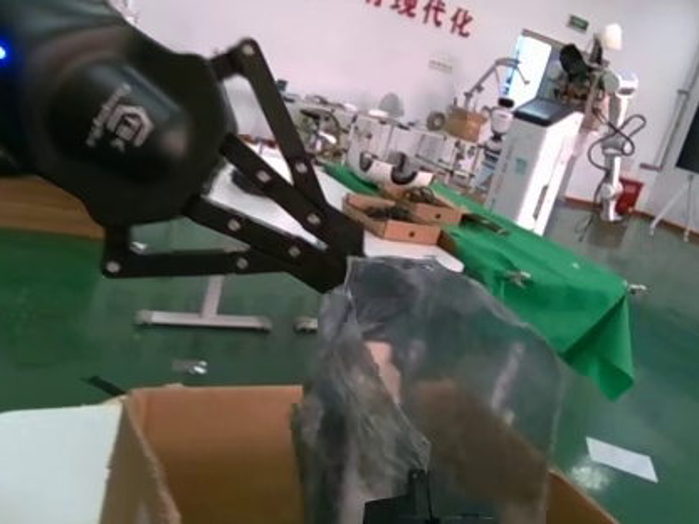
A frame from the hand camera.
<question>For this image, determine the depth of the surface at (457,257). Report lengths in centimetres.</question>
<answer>approximately 179.6 cm</answer>
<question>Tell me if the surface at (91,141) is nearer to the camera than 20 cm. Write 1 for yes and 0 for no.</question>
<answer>0</answer>
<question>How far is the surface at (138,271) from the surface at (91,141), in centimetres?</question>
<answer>approximately 5.5 cm</answer>
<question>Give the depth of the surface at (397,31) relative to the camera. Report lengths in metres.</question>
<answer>approximately 6.639 m</answer>
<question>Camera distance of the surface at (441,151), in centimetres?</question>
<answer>approximately 677.1 cm</answer>
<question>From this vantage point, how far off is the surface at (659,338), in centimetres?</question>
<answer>approximately 387.3 cm</answer>
